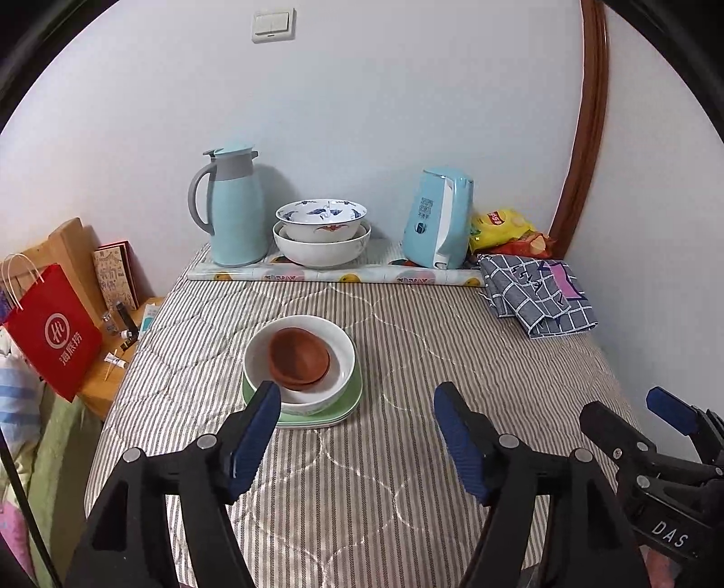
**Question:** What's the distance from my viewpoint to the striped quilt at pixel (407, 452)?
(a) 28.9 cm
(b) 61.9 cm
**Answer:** (a) 28.9 cm

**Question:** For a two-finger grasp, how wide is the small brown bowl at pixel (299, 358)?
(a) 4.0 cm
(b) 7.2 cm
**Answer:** (b) 7.2 cm

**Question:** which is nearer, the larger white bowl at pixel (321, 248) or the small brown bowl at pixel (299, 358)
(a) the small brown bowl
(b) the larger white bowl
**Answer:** (a) the small brown bowl

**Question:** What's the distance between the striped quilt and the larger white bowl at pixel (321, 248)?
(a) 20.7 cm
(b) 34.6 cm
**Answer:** (b) 34.6 cm

